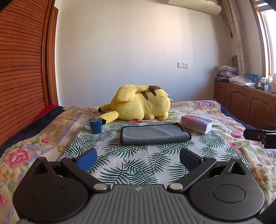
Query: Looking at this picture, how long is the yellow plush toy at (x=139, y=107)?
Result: 45.6 centimetres.
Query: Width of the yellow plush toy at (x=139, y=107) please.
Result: 21.1 centimetres.
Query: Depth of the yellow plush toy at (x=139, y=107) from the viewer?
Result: 76.6 centimetres.
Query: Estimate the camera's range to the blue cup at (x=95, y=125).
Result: 55.4 centimetres.
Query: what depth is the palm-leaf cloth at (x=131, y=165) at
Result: 37.0 centimetres.
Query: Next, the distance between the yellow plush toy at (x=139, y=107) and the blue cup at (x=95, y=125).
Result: 30.8 centimetres.
